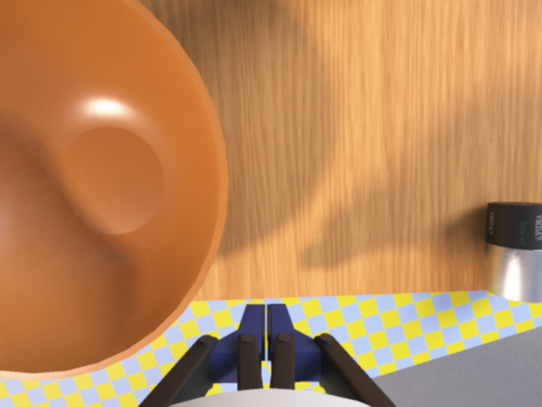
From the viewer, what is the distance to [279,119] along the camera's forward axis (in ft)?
0.488

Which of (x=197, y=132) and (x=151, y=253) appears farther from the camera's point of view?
(x=151, y=253)

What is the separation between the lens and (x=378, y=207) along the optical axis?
0.153 meters

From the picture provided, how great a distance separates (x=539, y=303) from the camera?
15.7 cm

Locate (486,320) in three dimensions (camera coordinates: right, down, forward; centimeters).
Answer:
(13.4, 7.2, 15.8)

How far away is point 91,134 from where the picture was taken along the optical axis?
0.147m

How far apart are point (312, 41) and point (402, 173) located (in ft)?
0.302

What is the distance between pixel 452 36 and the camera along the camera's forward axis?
0.472 feet

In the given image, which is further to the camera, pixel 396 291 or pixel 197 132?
pixel 396 291

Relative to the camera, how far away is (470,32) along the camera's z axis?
144 millimetres

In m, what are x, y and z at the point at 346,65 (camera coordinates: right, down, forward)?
(0.043, -0.079, 0.146)

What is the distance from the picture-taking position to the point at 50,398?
16.6 cm

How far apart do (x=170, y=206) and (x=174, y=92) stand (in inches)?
2.43

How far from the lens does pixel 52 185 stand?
0.149 m

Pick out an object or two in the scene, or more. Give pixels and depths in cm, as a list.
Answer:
- battery [514, 251]: 13.2 cm
- bowl [100, 184]: 14.9 cm

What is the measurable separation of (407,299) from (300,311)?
2.63 inches

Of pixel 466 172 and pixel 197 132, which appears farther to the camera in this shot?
pixel 466 172

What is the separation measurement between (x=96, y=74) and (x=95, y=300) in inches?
4.60
